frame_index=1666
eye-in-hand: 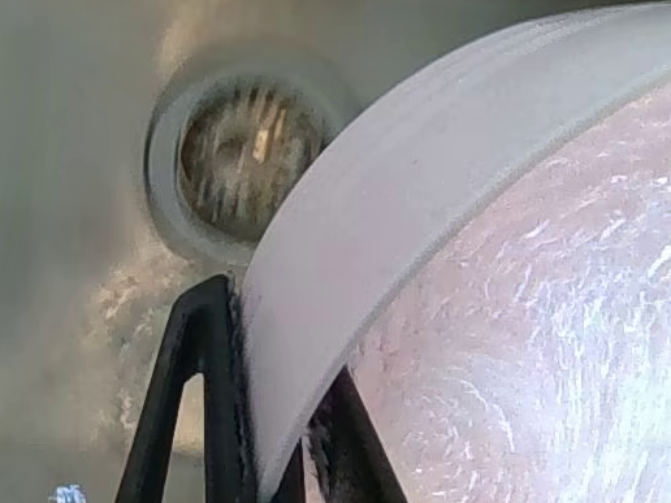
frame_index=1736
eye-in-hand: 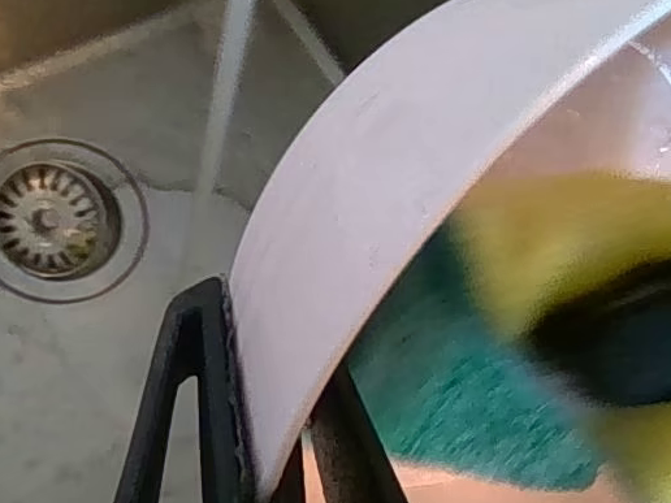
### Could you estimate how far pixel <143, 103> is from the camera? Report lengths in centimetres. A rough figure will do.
59 cm

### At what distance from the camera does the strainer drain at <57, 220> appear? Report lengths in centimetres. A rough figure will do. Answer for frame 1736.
54 cm

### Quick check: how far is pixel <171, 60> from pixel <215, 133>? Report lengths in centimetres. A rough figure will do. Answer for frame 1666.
4 cm

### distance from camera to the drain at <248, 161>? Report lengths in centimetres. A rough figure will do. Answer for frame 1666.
45 cm

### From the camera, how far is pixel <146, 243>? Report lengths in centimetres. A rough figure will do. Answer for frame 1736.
56 cm

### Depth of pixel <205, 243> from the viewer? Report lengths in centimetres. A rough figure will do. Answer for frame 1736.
57 cm

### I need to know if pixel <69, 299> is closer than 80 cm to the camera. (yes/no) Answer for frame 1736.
yes

